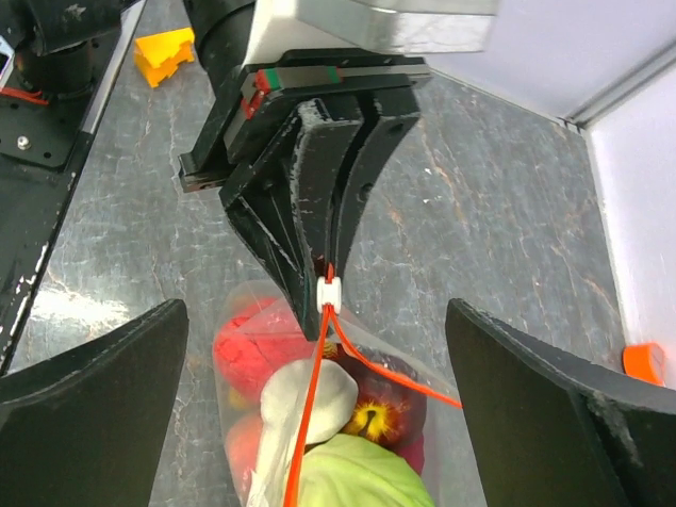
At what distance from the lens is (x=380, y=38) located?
0.369ft

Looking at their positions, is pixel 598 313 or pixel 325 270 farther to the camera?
pixel 598 313

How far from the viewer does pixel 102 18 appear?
13.91 inches

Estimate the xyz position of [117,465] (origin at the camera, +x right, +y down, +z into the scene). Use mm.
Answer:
(-47, 45, 96)

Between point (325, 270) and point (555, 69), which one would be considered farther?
point (555, 69)

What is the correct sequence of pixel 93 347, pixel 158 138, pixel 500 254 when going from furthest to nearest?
pixel 500 254
pixel 158 138
pixel 93 347

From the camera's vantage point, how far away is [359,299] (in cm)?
48.9

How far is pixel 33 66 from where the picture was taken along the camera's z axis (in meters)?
0.38

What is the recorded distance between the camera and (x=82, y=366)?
3.39 inches

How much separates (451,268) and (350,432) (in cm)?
31.0

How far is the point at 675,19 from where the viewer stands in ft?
2.21

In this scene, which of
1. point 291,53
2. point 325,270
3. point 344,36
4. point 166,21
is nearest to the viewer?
point 344,36

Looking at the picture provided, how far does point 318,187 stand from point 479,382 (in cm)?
9.1

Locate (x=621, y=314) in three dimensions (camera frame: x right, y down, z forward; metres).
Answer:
(0.399, 0.086, 0.659)

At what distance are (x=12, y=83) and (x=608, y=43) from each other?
31.28 inches

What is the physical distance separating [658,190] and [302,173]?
0.72 metres

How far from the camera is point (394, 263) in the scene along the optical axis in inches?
20.71

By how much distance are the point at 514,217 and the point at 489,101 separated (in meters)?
0.20

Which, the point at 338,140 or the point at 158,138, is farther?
the point at 158,138

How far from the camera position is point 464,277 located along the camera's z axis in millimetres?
562

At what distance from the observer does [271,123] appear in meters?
0.16

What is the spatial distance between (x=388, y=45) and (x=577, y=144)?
77.6 cm

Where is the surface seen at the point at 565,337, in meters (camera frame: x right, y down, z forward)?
(0.291, 0.107, 0.596)
